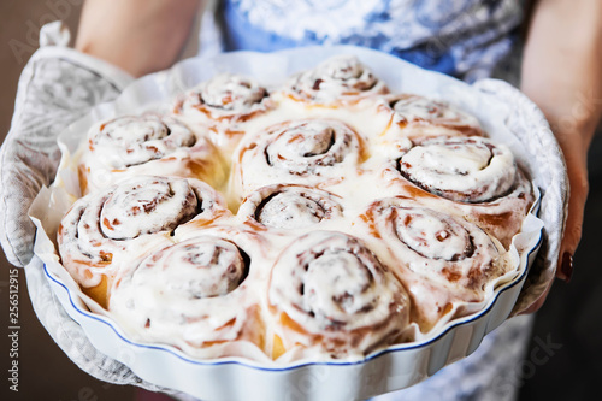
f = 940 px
Between point (179, 282) and the cinnamon roll seen at (127, 225), the distance is 5.9 centimetres.
From the lens, the cinnamon roll seen at (127, 225) is about 53.2 centimetres away.
The photo places the tray of cinnamon rolls at a depth of 52.7 centimetres.
